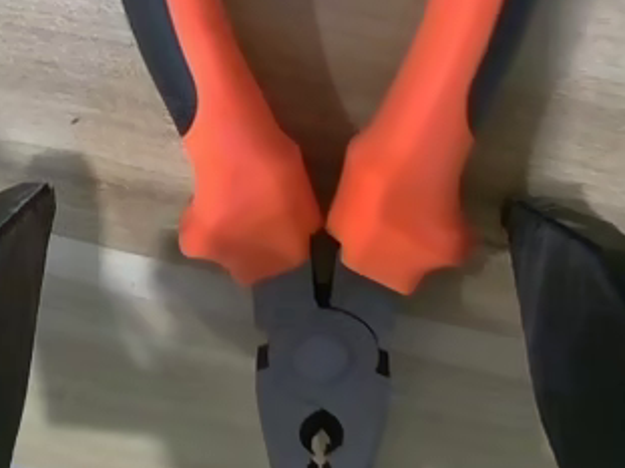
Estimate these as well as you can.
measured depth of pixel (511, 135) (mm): 130
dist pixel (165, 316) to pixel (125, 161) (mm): 30
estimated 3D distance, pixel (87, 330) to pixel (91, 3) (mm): 60
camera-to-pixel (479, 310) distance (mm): 143
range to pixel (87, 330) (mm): 144
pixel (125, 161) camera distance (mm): 131
